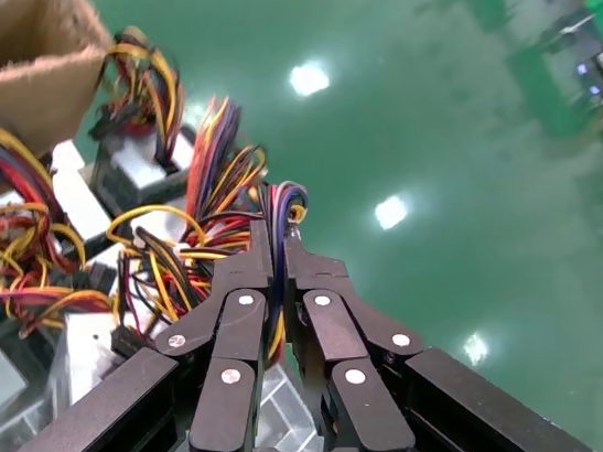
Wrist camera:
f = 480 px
If you measured from the camera, would pixel (408, 378) or pixel (56, 267) be closer? Tell me briefly. Answer: It's pixel (408, 378).
Which is nearest the camera out of pixel (63, 264) and pixel (365, 335)? Tell me briefly. Answer: Pixel (365, 335).
From where this photo was taken, how far away is pixel (355, 370) in millimetres? Tell me briefly. Answer: Somewhere near 91mm.
Which of pixel (136, 410) and pixel (72, 255) is at the front, depth-wise? Tell me briefly. Answer: Pixel (136, 410) is closer to the camera.
From pixel (136, 410), how far is pixel (365, 335) in millimetres? Tell me briefly. Answer: 49mm
